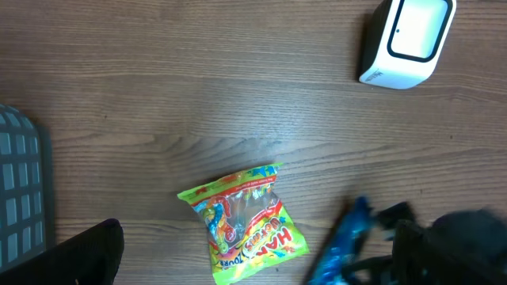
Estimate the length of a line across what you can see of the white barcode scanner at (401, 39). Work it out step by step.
Actual size ≈ 10.2 cm
Edges: (367, 33), (441, 47)
Apparent size = √((441 - 367)² + (47 - 33)²) = 75 px
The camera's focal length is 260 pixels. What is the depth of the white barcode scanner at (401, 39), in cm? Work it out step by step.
Distance = focal length · actual size / apparent size = 260 · 10.2 / 75 = 35.4 cm
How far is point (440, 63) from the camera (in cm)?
42.8
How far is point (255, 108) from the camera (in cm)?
39.2
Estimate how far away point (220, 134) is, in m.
0.386
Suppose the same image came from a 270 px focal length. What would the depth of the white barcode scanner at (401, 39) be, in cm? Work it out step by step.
Distance = focal length · actual size / apparent size = 270 · 10.2 / 75 = 36.7 cm
